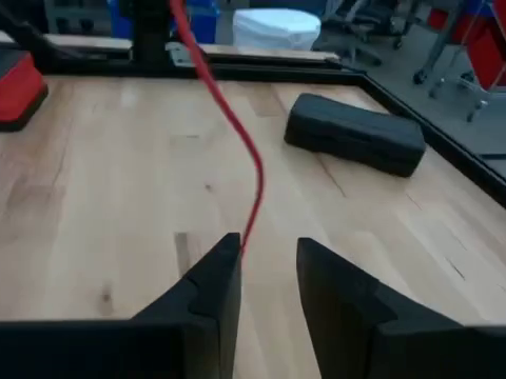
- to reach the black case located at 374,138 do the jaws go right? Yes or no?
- Yes
